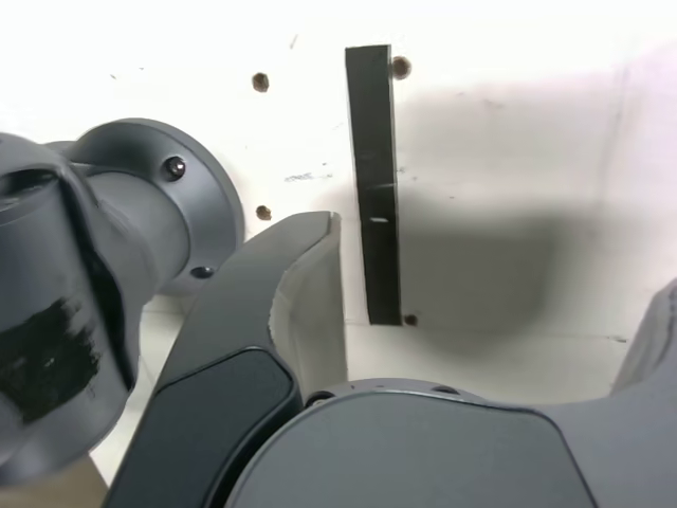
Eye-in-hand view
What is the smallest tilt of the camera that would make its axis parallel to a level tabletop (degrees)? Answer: 59 deg
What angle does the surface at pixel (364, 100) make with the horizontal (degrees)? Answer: 0 deg
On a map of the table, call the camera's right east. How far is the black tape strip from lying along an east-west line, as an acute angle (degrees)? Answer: 84 deg
